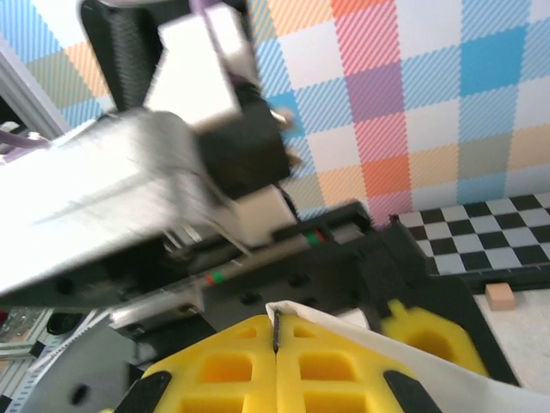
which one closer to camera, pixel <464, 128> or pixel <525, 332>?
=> pixel <525, 332>
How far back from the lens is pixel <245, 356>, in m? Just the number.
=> 0.069
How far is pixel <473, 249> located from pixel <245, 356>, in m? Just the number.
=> 0.614
